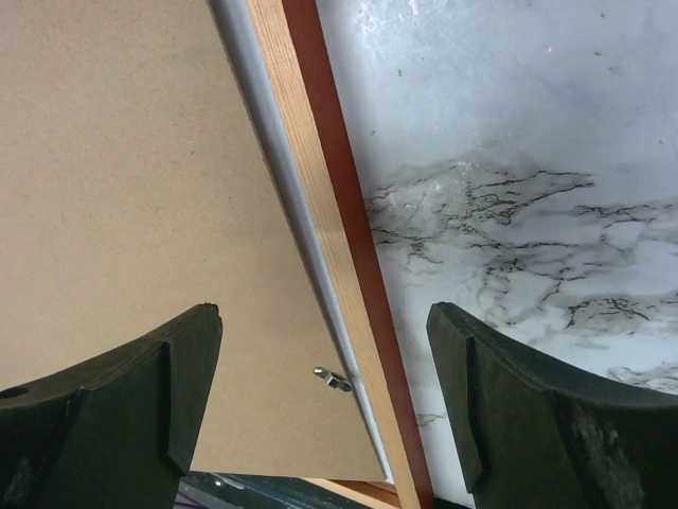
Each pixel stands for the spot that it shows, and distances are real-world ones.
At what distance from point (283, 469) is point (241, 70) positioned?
0.27 metres

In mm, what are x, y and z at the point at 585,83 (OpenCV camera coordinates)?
(69, -49, 116)

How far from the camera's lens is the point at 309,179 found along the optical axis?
0.16 meters

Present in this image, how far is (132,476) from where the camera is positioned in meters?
0.09

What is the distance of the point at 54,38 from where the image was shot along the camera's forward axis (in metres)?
0.19

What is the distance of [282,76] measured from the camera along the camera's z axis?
0.457ft

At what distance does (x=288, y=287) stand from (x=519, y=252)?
115 millimetres

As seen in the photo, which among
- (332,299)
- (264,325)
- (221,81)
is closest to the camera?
(221,81)

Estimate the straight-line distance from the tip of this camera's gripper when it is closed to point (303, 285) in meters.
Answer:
0.06

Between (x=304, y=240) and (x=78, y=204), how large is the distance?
144 mm

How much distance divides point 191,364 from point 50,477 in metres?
0.06

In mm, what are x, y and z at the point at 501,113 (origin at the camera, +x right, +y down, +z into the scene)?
(50, -45, 131)

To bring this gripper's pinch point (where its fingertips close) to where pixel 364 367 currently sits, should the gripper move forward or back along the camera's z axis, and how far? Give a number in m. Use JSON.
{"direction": "forward", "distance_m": 0.053}

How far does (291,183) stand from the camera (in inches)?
7.38

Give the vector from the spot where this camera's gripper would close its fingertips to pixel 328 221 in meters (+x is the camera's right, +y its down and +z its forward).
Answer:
(0.001, -0.034, 0.014)

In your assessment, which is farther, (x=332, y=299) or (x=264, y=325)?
(x=264, y=325)

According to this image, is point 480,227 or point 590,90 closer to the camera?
point 590,90

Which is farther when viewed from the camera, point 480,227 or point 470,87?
point 480,227

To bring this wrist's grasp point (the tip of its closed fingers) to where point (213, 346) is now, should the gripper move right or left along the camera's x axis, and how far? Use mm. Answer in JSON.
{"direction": "left", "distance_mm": 36}

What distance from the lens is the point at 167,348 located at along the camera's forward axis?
0.335 feet

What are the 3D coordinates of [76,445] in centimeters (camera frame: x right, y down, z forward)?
(-4.3, 3.1, 6.7)

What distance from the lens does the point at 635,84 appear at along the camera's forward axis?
111 mm

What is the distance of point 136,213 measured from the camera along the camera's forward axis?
230mm

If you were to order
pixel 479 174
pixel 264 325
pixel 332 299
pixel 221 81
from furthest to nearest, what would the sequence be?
pixel 264 325 > pixel 332 299 > pixel 221 81 > pixel 479 174

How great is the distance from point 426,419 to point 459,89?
17.5cm

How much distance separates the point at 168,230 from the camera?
0.23 meters

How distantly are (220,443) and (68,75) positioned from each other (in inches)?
10.42
